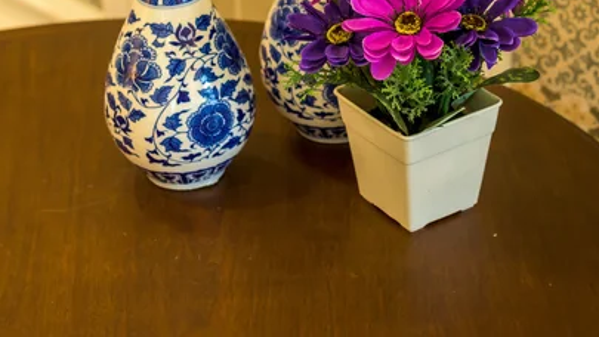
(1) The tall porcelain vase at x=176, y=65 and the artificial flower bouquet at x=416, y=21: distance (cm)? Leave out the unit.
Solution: 18.6
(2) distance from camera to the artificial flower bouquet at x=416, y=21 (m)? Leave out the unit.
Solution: 1.128
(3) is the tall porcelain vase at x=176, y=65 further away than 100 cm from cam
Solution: Yes
